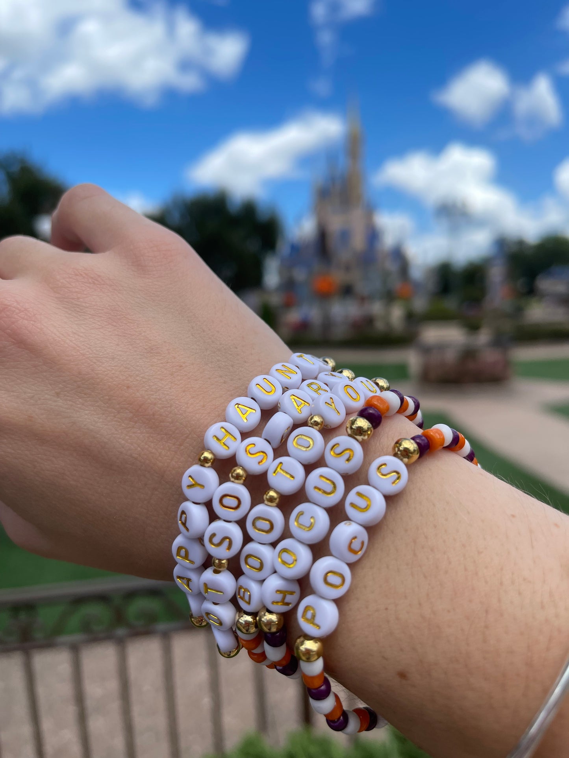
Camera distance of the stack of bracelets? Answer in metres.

0.117 metres

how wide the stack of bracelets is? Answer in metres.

0.034 metres

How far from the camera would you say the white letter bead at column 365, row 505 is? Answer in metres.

0.116 metres

